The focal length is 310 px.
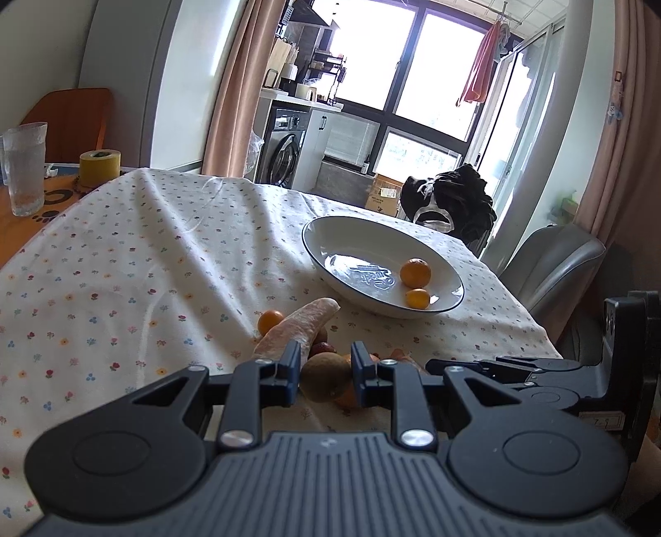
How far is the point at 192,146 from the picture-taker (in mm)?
1046

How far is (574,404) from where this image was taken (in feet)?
0.390

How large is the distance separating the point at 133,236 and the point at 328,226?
249 mm

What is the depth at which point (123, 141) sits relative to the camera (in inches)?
31.90

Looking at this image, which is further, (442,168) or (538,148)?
(442,168)

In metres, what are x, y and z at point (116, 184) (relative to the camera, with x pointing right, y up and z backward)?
(-0.331, 0.143, -0.386)

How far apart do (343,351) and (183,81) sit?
1.037 m

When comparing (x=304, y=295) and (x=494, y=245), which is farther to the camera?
(x=494, y=245)

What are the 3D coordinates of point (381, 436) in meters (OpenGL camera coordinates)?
(0.012, -0.035, -0.059)

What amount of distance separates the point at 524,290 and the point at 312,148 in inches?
76.34

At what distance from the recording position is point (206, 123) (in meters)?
1.056

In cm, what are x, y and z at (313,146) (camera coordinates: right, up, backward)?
(-10.8, 106.7, -238.4)

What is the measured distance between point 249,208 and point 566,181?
139.1 centimetres

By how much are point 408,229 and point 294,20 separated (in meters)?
2.291

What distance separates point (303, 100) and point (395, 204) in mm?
1156

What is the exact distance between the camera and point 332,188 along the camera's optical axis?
2883 mm

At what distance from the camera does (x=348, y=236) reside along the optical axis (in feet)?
1.370

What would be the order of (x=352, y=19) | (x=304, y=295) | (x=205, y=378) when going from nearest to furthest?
(x=205, y=378) < (x=304, y=295) < (x=352, y=19)

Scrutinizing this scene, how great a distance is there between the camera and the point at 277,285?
31.1 centimetres

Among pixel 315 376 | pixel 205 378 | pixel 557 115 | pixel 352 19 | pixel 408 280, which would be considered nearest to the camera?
pixel 205 378

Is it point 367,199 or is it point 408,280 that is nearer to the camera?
point 408,280

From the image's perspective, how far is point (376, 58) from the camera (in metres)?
2.329

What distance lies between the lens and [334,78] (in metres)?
2.402
